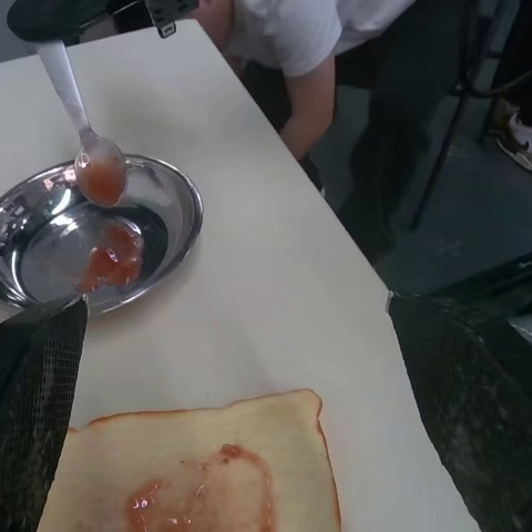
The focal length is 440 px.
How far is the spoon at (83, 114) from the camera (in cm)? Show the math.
Real size ≈ 8.8 cm
Edge pixels: (61, 41), (111, 206)
Size in the image = √((111 − 61)² + (206 − 41)²) = 172 px
Distance from the camera = focal length × real size ÷ size in the image = 440 × 8.8 ÷ 172 = 22.5 cm
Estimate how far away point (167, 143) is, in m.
0.34
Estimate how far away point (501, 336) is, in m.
0.07
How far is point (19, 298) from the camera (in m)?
0.23
